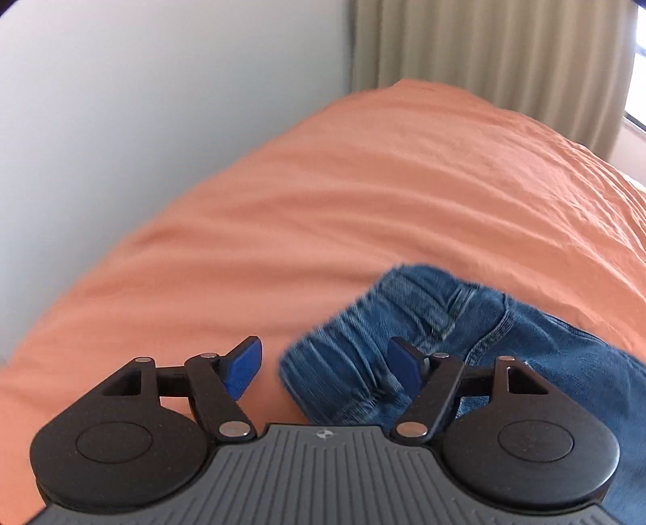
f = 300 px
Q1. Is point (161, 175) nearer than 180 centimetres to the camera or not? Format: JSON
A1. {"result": true}

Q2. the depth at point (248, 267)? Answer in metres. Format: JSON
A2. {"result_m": 0.235}

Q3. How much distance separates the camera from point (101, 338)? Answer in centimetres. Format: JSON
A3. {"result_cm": 18.2}

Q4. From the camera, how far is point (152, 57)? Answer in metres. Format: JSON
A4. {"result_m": 0.510}

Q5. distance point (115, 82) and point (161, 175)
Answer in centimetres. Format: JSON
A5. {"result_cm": 31.1}

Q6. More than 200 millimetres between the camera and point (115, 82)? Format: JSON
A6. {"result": true}

